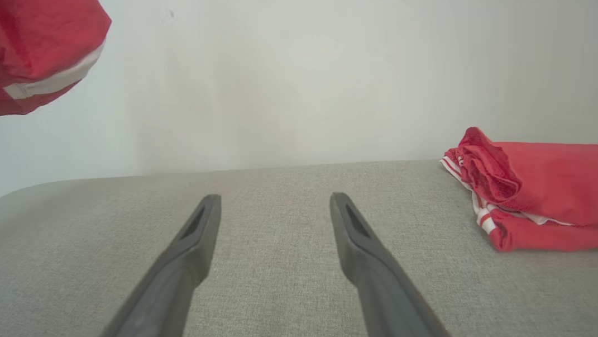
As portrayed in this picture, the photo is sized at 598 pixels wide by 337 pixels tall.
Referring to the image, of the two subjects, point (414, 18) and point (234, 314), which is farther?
point (414, 18)

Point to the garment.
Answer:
(12, 34)

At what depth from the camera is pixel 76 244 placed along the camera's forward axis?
0.904 ft

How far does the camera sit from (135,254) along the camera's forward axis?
0.250m

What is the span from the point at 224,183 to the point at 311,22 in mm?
306

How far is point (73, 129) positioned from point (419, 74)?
2.461 ft

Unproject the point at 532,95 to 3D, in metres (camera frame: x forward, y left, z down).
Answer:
(0.470, -0.388, -0.121)

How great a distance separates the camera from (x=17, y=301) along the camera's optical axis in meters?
0.211

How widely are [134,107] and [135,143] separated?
0.084m

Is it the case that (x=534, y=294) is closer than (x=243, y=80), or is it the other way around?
(x=534, y=294)

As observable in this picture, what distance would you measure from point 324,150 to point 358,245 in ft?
1.577

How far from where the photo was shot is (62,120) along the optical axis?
613 millimetres

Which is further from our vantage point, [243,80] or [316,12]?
[243,80]

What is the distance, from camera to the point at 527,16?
0.430m

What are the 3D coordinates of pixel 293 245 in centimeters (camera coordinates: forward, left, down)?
(23.9, 0.5, 6.9)

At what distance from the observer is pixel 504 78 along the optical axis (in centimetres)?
46.7

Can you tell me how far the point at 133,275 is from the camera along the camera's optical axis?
225 millimetres

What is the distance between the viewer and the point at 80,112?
0.598 m
